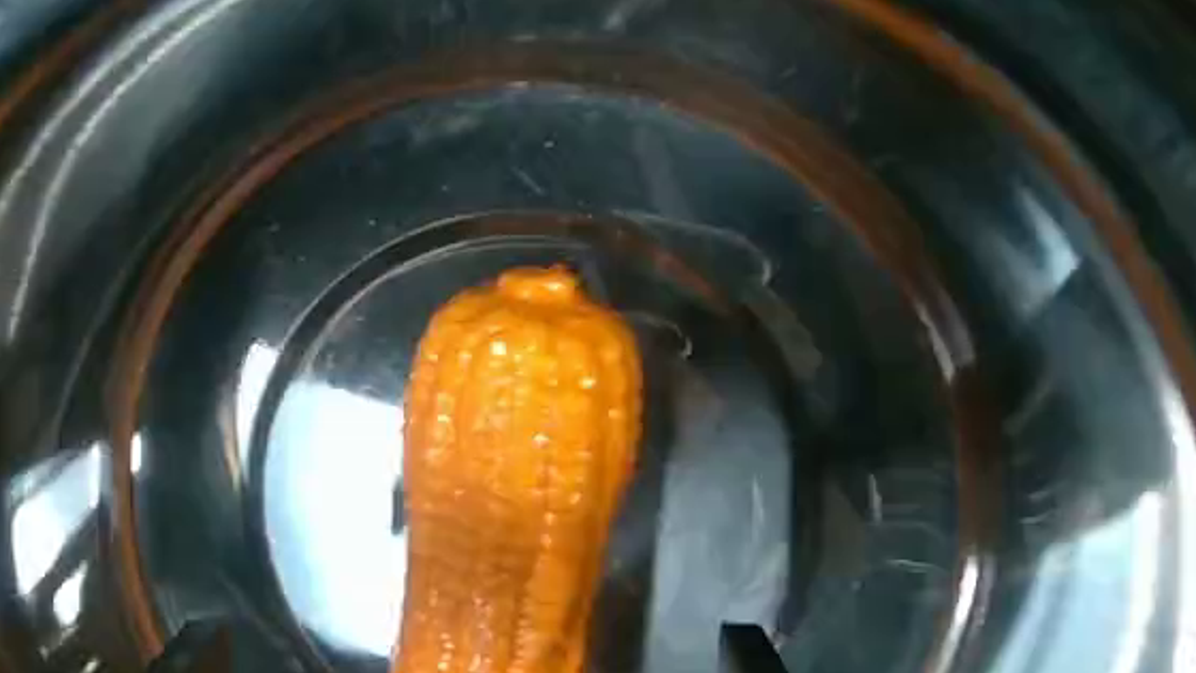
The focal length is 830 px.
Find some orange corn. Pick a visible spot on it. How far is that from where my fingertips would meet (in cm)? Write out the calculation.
Where the fingertips would meet: at (480, 631), depth ≈ 15.6 cm
Orange corn: at (526, 381), depth ≈ 14.7 cm
Ahead = object depth - fingertip depth = 14.7 - 15.6 = -0.9 cm
Right of the fingertips ≈ 0.9 cm
Down from the fingertips ≈ -4.7 cm
Straight-line distance = √(ahead² + right² + down²) = √((-0.9)² + 0.9² + (-4.7)²) = 4.9 cm
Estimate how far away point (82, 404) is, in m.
0.187
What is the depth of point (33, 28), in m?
0.155
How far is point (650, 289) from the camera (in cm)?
18.9
